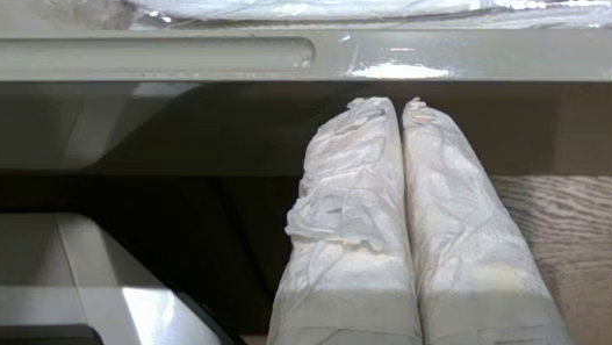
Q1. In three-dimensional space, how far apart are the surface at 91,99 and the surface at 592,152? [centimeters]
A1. 23.5

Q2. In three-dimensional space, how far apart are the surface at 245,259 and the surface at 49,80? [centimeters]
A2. 59.3

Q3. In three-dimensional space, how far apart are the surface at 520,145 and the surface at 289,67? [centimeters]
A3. 13.6

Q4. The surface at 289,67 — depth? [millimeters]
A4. 264

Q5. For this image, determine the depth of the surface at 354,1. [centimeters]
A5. 34.1

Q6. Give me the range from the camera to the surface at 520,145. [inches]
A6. 13.6

